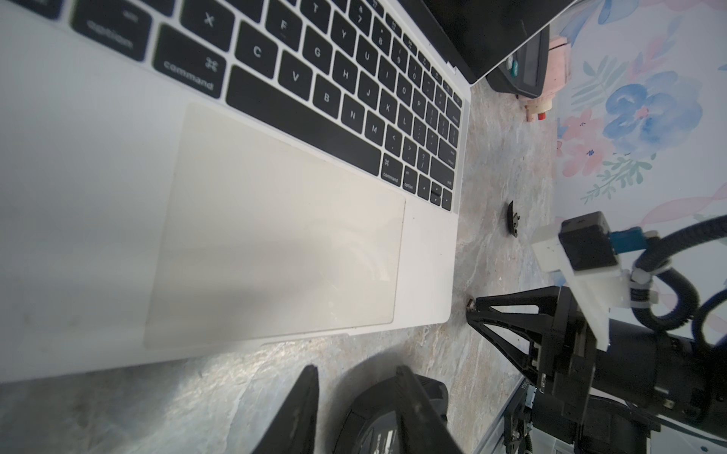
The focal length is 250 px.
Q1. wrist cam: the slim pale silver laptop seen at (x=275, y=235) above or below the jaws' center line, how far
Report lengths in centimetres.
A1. 3.1 up

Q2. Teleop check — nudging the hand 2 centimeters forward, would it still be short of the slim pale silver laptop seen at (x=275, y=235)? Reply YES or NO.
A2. YES

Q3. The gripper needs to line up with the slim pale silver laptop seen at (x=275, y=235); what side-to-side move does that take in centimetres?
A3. 4.0 left

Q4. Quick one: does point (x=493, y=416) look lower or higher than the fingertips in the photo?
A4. lower

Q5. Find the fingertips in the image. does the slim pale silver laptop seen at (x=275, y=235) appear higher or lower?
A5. higher

